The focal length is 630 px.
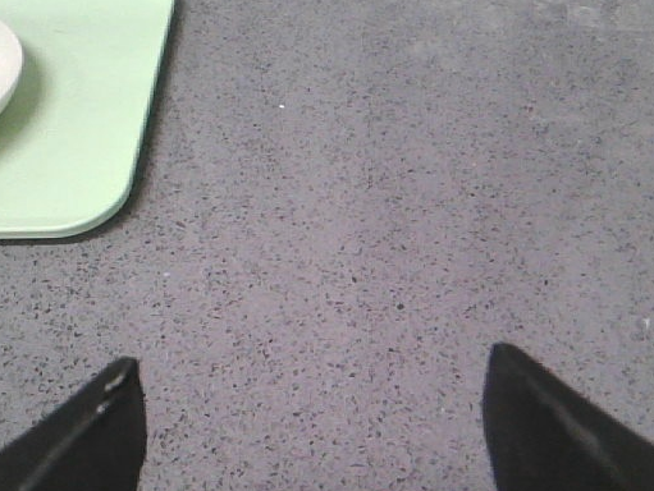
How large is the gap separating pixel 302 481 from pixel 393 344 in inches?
2.89

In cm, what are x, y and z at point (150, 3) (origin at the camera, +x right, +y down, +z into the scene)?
(-13.5, -18.5, 47.5)

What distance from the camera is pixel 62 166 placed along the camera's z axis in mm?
361

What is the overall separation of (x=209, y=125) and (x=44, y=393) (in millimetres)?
186

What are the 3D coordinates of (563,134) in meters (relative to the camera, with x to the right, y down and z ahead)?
(0.142, -0.067, 0.384)

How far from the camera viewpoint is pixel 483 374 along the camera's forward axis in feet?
0.927

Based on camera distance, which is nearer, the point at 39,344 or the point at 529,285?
the point at 39,344

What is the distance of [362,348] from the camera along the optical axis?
0.290 meters

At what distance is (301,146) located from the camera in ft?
1.237

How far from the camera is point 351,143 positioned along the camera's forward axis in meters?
0.379

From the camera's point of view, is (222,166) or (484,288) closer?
(484,288)

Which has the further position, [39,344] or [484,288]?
[484,288]

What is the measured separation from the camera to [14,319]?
11.73 inches

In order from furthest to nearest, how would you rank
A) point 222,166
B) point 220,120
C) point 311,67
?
point 311,67 > point 220,120 > point 222,166

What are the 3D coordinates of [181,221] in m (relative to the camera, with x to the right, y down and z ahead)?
(-0.079, -0.013, 0.338)

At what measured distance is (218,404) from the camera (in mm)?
272

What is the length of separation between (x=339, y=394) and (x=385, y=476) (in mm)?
38

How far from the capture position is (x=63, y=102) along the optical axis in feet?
1.305

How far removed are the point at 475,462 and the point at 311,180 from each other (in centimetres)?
17.3

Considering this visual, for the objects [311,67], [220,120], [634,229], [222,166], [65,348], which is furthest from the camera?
[311,67]

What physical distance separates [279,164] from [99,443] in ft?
0.941

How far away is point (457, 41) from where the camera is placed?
44.9cm

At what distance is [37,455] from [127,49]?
0.406 meters
